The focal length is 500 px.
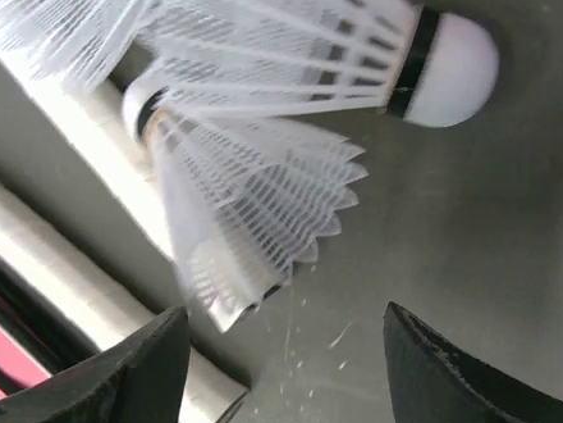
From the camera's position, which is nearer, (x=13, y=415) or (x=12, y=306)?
(x=13, y=415)

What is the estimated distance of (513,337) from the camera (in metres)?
0.150

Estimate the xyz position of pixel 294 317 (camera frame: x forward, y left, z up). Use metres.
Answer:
(0.190, -0.005, -0.041)

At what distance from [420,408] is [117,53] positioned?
0.141 m

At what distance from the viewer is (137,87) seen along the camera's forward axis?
16.7 cm

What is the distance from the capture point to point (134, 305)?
220mm

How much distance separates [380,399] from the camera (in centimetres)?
18.2

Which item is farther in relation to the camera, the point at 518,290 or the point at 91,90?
the point at 91,90

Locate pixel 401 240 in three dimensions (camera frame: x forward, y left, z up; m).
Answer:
(0.160, -0.039, -0.009)

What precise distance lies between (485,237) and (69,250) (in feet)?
0.585

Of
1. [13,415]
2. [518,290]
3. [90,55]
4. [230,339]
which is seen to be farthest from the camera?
[230,339]

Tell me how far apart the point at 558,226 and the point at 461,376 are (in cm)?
6.8

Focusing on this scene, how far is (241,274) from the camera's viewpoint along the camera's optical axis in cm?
16.9

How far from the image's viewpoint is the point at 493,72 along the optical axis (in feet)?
0.401

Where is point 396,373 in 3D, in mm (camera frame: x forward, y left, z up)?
(132, -31, -44)

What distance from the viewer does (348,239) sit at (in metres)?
0.169

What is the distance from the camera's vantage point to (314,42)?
0.118 metres

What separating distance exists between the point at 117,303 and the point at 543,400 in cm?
18.1

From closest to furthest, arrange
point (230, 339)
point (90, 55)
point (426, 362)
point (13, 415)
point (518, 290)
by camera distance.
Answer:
point (13, 415) < point (426, 362) < point (518, 290) < point (90, 55) < point (230, 339)

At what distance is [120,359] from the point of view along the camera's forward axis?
0.327 ft

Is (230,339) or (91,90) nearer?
(91,90)

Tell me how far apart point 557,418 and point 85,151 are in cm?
17.0
